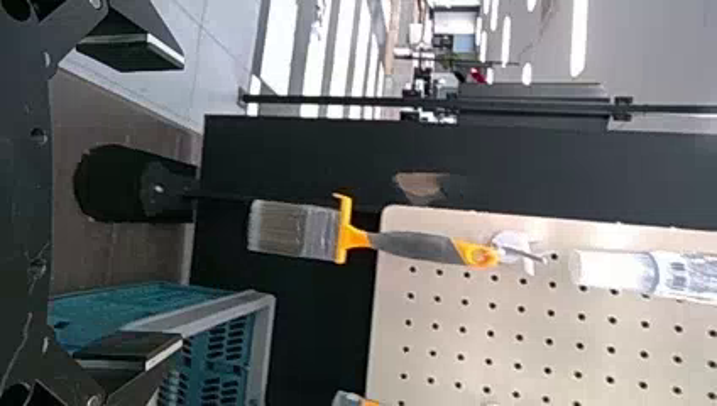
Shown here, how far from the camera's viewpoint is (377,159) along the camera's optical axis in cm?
45.2

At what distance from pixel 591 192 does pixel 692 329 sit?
0.16m

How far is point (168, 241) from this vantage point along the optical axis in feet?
1.49

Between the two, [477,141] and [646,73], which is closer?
[477,141]

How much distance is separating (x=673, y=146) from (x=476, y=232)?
23.5 centimetres

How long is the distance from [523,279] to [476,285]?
49 millimetres

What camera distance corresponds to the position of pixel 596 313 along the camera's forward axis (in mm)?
371

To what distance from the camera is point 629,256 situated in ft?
0.96

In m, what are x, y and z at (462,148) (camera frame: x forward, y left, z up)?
(0.435, -0.123, 0.064)

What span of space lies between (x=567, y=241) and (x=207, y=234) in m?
0.43

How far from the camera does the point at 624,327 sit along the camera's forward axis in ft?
1.20

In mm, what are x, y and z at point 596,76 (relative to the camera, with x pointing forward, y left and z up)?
(3500, -2289, 1206)

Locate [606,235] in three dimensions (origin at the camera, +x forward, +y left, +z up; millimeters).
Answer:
(367, -250, -35)

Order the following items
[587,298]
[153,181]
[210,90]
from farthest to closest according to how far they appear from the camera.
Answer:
1. [210,90]
2. [153,181]
3. [587,298]

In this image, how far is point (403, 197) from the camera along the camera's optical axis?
1.452 feet

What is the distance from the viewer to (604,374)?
0.36 meters

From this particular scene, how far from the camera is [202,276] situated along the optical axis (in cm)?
48.3

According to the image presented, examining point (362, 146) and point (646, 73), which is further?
point (646, 73)

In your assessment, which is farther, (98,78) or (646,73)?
(646,73)

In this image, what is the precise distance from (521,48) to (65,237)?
187.87 inches

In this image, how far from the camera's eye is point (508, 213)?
16.37 inches

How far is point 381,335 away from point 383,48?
14.939 ft

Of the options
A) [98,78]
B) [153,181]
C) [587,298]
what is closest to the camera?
[587,298]
